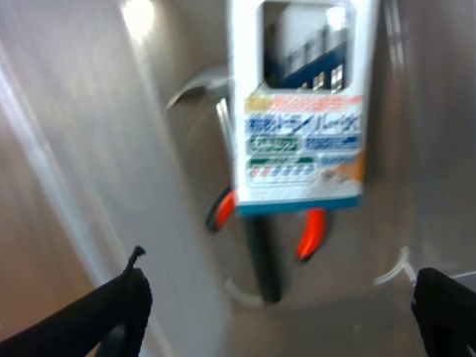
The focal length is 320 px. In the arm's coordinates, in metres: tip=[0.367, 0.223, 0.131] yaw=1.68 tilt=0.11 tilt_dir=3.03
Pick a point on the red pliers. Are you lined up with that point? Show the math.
Red pliers: pixel (224, 206)
Spot straight below the gripper: (276, 183)
Error right in the image ≈ -0.036 m
Error up in the image ≈ -0.029 m
Image right, in the arm's axes = (cos(yaw), sin(yaw)) = (cos(1.68), sin(1.68)) = (-0.109, 0.994)
Image up, in the arm's axes = (-sin(yaw), cos(yaw)) = (-0.994, -0.109)
Move = error right · image right + error up · image up = -0.036 · (-0.109, 0.994) + (-0.029) · (-0.994, -0.109) = (0.033, -0.033) m
Target = tip + move = (0.367, 0.223) + (0.033, -0.033) = (0.400, 0.190) m
Length of the move = √(0.033² + (-0.033)²) = 0.047 m
Lined up (within 0.02 m)? 0.047 ≥ 0.02, so no
